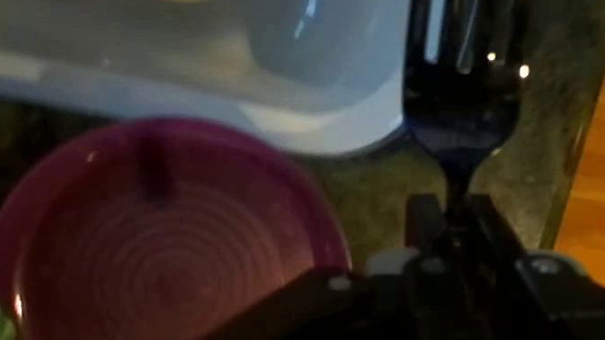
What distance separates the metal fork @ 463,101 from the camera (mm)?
Estimated at 159 millimeters.
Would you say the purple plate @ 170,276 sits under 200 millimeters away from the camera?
no
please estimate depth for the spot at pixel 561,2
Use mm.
I'd estimate 365 millimeters.
